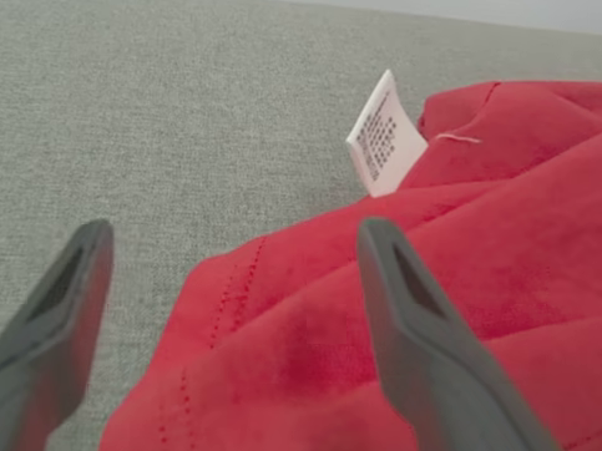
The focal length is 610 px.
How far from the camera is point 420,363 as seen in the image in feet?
0.262

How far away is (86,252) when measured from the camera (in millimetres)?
92

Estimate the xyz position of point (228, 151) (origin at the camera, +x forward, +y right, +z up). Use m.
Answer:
(0.228, -0.028, 0.029)

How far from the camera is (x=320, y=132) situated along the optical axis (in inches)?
9.78

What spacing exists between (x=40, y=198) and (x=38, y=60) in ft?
0.326

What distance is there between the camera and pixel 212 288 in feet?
0.524

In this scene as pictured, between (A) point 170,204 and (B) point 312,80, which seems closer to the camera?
(A) point 170,204

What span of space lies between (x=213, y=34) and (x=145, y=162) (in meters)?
0.124

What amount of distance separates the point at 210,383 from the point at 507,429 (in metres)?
0.077

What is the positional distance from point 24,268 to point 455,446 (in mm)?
142

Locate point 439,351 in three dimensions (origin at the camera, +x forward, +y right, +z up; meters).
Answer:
(0.079, 0.018, -0.016)

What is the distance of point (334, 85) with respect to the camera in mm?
284

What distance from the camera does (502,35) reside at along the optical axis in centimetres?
38.9

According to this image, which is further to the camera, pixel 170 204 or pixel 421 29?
pixel 421 29

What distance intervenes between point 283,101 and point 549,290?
140mm

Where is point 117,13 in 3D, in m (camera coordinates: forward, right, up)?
(0.312, -0.098, 0.115)

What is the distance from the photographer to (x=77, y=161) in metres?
0.208

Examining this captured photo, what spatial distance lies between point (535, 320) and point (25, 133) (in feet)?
0.597

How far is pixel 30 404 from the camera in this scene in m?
0.070

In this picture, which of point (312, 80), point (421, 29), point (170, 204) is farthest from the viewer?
point (421, 29)

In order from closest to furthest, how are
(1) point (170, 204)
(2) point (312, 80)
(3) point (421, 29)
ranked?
(1) point (170, 204)
(2) point (312, 80)
(3) point (421, 29)

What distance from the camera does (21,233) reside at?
0.587 feet
